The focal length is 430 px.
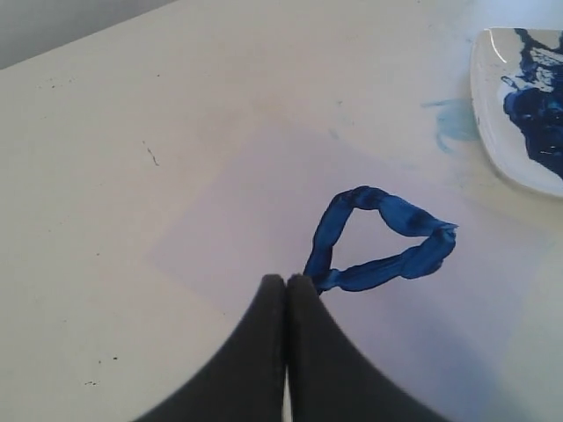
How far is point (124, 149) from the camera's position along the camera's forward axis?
476 millimetres

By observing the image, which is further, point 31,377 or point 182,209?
point 182,209

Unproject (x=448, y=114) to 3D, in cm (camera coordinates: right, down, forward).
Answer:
(18.1, -8.2, 46.8)

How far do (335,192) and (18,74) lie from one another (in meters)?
0.447

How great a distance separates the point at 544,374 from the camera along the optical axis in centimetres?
31.4

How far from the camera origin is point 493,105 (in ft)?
1.490

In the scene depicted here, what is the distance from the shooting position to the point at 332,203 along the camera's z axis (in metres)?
0.415

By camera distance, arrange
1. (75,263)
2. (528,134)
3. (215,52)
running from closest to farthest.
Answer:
1. (75,263)
2. (528,134)
3. (215,52)

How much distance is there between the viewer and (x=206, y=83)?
1.735ft

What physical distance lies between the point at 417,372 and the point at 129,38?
0.535 m

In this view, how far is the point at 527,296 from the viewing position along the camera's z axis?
1.141 ft

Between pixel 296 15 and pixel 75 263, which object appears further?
pixel 296 15

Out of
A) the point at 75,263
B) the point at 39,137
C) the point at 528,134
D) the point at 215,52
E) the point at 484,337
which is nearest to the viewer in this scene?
the point at 484,337

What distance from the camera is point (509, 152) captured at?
42.0 centimetres

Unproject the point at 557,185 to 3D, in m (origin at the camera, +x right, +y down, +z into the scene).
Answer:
(0.250, -0.005, 0.395)

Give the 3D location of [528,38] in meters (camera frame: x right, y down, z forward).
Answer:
(0.284, -0.175, 0.501)

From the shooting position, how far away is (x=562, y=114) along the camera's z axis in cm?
44.4

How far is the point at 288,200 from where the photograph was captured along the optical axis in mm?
422

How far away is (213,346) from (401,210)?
205 mm

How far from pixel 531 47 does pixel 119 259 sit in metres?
0.500

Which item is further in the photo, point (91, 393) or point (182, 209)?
point (182, 209)

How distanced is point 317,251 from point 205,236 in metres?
0.105

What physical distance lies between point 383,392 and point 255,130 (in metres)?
0.425
